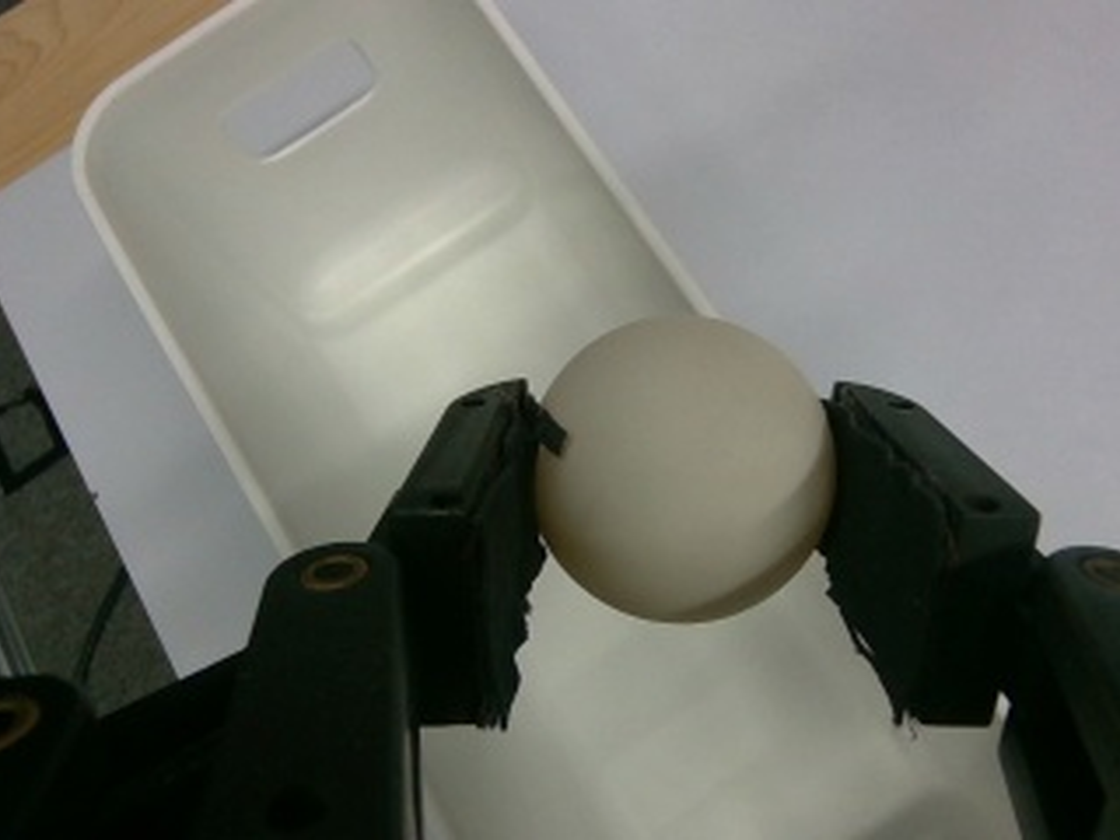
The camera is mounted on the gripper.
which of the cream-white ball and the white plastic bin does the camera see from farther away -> The white plastic bin
